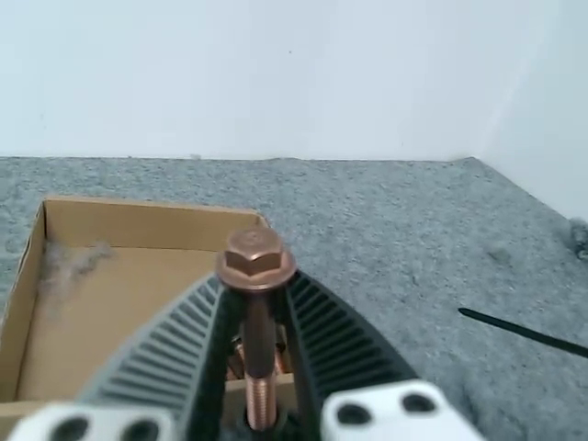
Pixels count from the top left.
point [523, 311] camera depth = 0.42 m
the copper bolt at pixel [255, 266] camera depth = 0.11 m
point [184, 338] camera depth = 0.09 m
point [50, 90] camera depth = 0.39 m
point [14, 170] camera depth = 0.40 m
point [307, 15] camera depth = 0.45 m
